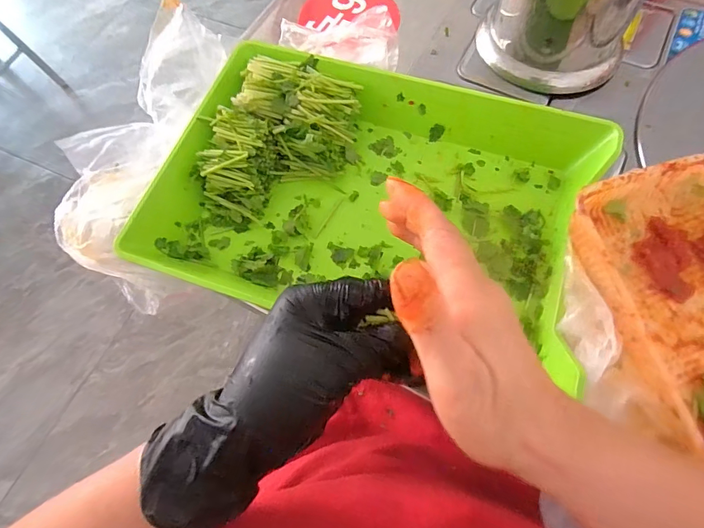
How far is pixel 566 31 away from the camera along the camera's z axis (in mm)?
362

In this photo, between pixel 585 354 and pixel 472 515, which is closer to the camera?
pixel 472 515

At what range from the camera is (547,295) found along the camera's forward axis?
30.9 cm

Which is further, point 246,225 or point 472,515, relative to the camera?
point 246,225

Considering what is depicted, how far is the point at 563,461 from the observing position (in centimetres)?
16.7

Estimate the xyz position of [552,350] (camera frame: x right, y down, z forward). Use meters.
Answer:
(0.143, 0.061, 0.281)

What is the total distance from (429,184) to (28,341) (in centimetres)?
114.6

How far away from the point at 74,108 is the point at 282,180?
1346mm

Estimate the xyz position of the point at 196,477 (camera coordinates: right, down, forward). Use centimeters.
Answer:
(-7.2, 9.9, 19.0)

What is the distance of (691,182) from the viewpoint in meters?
0.324

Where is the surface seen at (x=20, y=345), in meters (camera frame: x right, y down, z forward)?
(-0.825, 0.204, 1.033)

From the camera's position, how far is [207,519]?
19.2 cm

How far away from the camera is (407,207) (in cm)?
20.4

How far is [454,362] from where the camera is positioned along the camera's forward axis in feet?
0.523

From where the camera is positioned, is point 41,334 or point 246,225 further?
point 41,334

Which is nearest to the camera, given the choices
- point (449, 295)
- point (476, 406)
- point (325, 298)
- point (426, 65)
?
point (476, 406)

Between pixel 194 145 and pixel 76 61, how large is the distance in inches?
52.23

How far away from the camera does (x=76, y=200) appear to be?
1.090 ft

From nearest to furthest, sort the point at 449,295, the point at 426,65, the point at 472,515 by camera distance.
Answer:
1. the point at 449,295
2. the point at 472,515
3. the point at 426,65

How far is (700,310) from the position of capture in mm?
298

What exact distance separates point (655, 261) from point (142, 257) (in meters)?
0.403

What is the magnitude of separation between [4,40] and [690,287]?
1.707 m

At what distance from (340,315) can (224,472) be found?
0.090m
